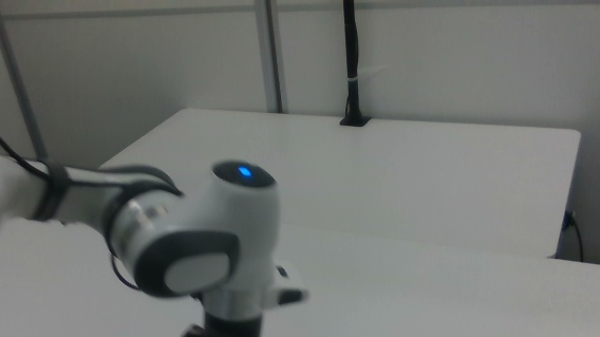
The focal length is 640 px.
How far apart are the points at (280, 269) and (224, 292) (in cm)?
8.7
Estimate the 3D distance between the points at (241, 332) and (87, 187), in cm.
24.5
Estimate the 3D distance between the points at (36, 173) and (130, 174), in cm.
10.6
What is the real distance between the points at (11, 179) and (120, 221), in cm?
12.0
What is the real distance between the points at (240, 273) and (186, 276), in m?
0.079
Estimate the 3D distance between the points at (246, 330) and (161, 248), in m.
0.188
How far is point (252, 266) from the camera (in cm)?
71.0
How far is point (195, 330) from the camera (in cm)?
84.5
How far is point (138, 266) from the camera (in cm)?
63.6
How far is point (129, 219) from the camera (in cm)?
65.7
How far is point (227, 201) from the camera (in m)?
0.651
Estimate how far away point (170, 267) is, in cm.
63.4
